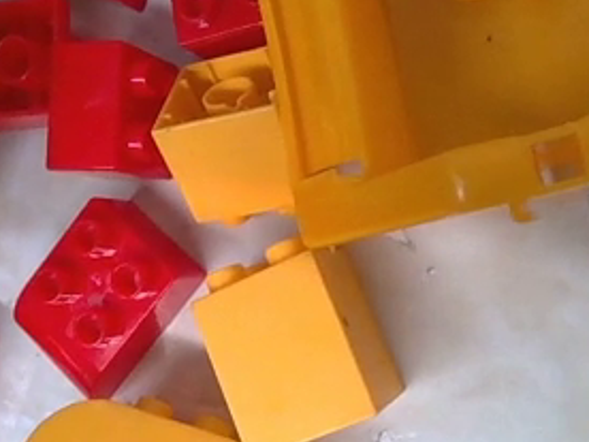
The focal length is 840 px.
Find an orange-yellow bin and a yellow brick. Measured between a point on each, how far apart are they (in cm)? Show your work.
Orange-yellow bin: pixel (310, 7), depth ≈ 17.7 cm
Yellow brick: pixel (293, 346), depth ≈ 18.4 cm
Gap across the image ≈ 7.3 cm
Depth gap = 18.4 - 17.7 = 0.7 cm
Straight-line distance = sqrt(gap across the image^2 + depth gap^2) = sqrt(7.3^2 + 0.7^2) = 7.3 cm
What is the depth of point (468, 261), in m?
0.205
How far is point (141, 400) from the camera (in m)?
0.207
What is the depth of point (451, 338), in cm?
20.6
